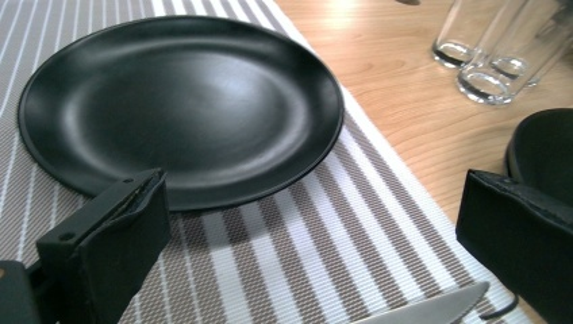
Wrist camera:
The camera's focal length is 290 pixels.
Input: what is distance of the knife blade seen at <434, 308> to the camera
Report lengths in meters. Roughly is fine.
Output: ~0.15 meters.
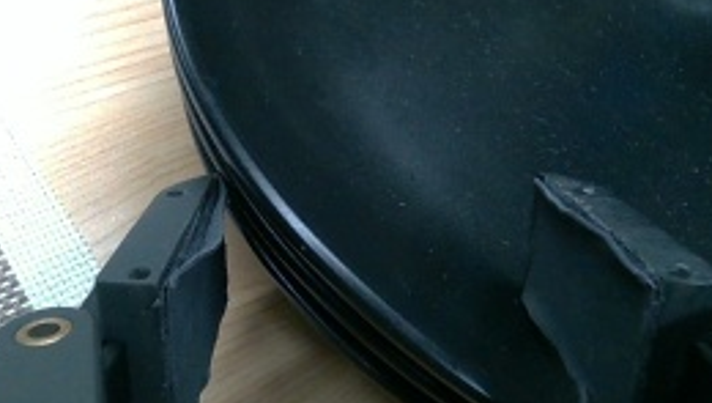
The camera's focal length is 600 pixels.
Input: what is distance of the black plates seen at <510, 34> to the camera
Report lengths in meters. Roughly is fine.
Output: ~0.18 meters.
